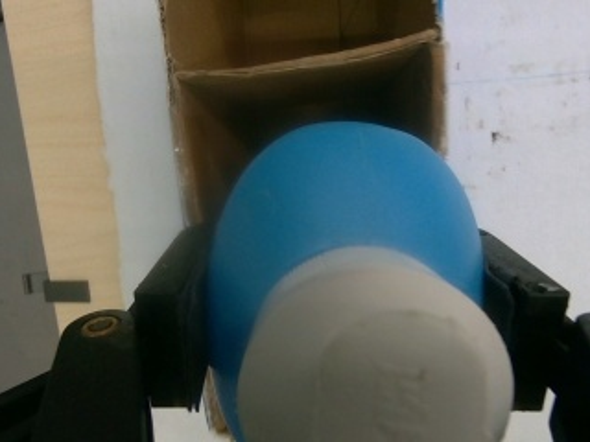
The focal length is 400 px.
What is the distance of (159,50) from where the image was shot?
316 mm

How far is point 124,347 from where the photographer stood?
0.063 meters

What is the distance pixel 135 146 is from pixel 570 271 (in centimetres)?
35.9

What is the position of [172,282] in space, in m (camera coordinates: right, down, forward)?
(-0.023, 0.012, 0.074)

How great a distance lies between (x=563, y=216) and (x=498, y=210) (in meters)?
0.048

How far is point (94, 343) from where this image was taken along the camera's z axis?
0.064 meters

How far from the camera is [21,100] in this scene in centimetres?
34.5

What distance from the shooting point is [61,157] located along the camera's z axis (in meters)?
0.348

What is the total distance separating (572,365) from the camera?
67 millimetres

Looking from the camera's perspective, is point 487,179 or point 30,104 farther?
point 30,104

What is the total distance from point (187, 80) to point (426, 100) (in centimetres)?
9.0

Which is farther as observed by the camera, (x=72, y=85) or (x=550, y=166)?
(x=72, y=85)

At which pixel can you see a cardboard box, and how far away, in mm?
[305,65], 144 mm

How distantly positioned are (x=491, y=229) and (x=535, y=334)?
0.258 metres

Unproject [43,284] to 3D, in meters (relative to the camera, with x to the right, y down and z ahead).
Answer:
(-0.237, 0.060, 0.372)

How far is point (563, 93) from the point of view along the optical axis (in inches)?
11.33

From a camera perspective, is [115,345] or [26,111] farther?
[26,111]

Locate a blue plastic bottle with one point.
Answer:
[343,212]

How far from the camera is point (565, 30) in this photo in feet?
0.925
